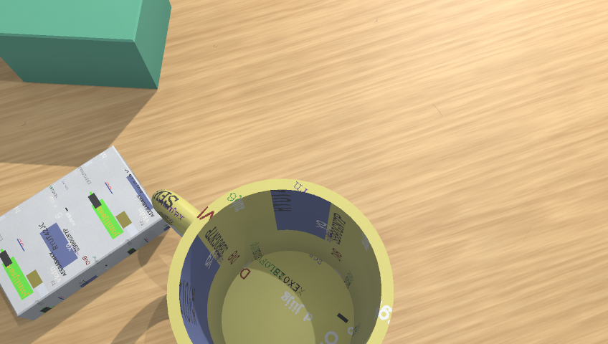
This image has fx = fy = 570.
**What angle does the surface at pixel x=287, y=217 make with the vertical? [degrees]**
1

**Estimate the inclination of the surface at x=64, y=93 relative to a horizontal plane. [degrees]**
0

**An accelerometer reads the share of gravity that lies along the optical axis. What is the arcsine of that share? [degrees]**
70

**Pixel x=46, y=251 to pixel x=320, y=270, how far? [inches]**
6

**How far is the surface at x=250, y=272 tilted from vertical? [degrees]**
90

